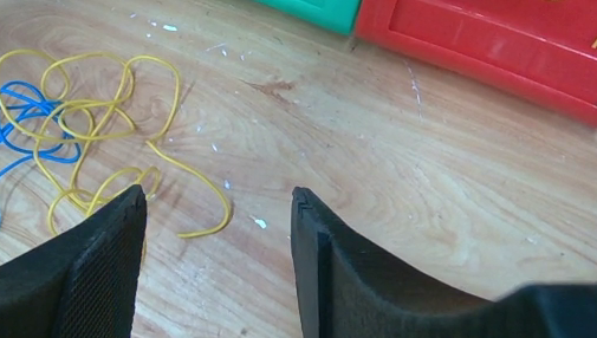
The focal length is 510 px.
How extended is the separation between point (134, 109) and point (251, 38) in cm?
7.6

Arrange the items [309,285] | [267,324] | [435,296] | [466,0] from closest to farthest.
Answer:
1. [435,296]
2. [309,285]
3. [267,324]
4. [466,0]

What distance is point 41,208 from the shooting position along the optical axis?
0.265m

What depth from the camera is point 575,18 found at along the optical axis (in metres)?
0.256

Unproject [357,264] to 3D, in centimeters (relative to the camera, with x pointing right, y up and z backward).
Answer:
(1.0, -1.6, -9.2)

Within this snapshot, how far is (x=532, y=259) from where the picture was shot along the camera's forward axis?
0.235 meters

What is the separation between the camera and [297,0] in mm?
240

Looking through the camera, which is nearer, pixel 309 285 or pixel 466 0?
pixel 309 285

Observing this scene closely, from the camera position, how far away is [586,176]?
0.241m

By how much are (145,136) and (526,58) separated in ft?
0.609

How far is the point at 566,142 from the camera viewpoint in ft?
0.806

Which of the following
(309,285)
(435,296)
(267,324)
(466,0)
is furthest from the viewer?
(466,0)

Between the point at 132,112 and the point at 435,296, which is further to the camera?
the point at 132,112

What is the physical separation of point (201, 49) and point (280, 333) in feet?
0.509

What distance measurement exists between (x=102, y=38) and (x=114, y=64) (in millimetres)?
20

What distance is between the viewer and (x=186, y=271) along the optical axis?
249 mm

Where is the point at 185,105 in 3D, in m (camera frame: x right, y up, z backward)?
(-0.062, 0.034, -0.271)

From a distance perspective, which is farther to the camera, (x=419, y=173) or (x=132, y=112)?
(x=132, y=112)

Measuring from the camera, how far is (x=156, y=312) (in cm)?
24.5

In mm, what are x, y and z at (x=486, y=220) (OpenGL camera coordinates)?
(83, -23, -241)

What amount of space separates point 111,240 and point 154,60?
0.197m

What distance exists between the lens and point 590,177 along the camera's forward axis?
241 millimetres

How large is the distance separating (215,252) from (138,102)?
9.5cm
